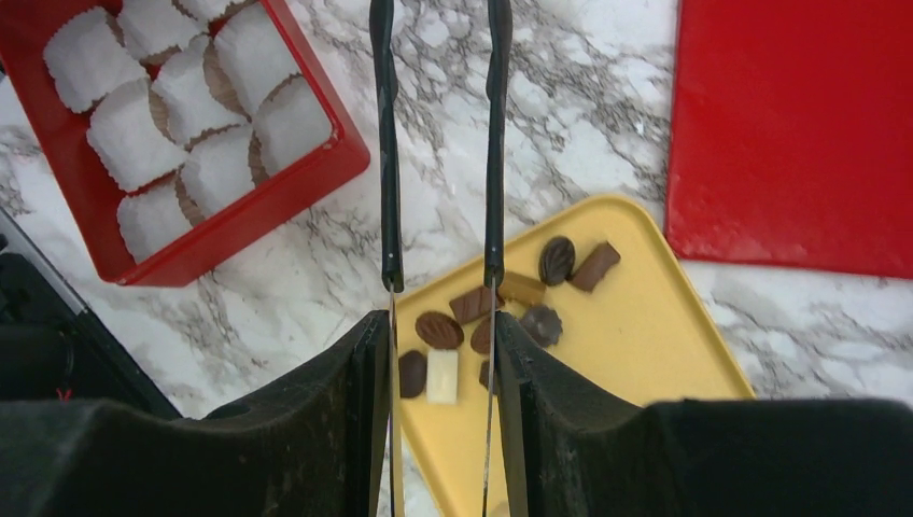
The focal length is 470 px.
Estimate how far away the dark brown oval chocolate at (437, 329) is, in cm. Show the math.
Real size: about 3.4 cm
Endpoints: (420, 317), (459, 345)
Size in the image = sqrt((459 - 420)^2 + (345 - 317)^2) = 48 px
Distance from the camera = focal length * real size / size in the image = 470 * 3.4 / 48 = 33.3 cm
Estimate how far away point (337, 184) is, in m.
0.35
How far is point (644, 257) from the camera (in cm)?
32.1
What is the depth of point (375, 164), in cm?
36.1
